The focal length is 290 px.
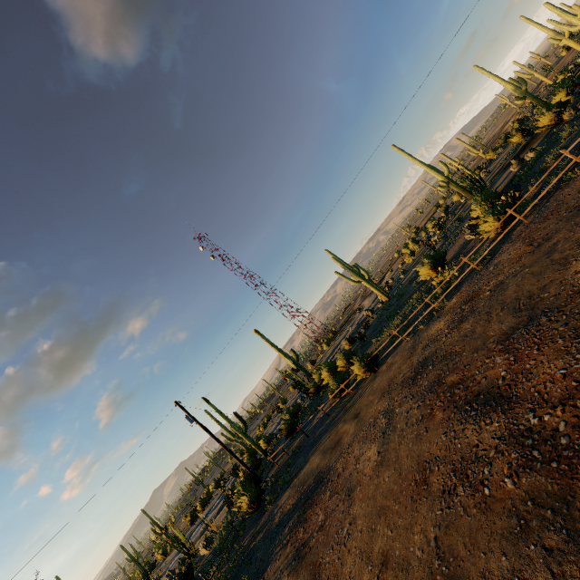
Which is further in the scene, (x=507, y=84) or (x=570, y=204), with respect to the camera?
(x=507, y=84)

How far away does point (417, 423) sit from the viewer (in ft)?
27.1

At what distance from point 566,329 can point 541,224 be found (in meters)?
7.10

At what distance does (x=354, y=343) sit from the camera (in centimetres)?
3222

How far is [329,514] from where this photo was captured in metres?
9.34

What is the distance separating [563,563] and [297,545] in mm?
9020

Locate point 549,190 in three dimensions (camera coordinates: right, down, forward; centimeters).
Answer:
(1118, -427, 1249)

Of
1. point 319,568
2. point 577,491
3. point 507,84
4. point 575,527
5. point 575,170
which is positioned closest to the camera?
point 575,527

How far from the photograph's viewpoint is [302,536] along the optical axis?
10.1 meters

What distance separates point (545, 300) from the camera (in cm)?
707

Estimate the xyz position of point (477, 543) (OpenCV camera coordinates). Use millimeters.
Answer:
(2846, 3852, 4410)

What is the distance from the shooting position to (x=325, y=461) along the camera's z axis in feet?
44.5

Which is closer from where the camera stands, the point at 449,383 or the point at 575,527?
the point at 575,527

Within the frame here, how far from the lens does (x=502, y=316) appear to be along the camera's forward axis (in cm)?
827

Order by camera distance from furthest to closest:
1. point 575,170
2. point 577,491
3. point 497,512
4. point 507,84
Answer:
1. point 507,84
2. point 575,170
3. point 497,512
4. point 577,491

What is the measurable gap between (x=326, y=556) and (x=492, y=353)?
6.95 meters

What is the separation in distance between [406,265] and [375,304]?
30.5 feet

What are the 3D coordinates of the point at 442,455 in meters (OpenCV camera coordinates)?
(3.38, 3.66, 6.42)

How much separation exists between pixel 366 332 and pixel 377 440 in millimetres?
22370

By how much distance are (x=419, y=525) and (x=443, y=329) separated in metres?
7.94

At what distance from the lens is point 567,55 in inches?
2938

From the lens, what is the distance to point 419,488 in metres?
6.37

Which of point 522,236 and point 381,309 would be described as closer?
point 522,236
